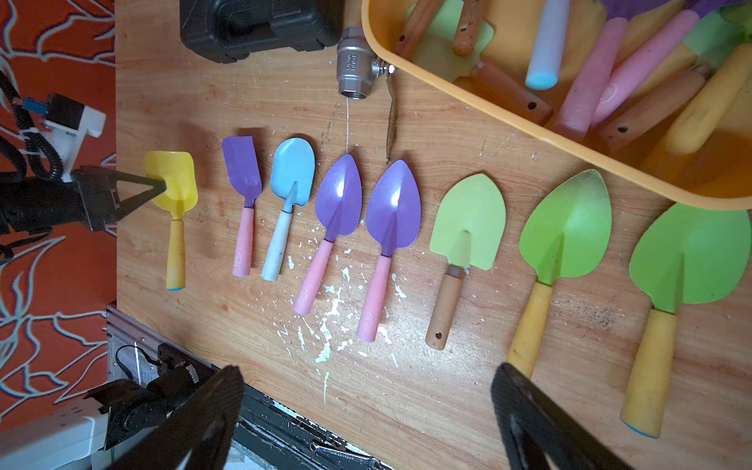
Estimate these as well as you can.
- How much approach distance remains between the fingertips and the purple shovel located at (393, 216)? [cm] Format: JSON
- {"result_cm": 24.5}
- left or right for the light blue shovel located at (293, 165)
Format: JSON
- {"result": "left"}
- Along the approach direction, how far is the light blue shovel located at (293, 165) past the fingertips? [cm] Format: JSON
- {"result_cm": 31.7}
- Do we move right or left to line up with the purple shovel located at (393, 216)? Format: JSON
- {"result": "right"}
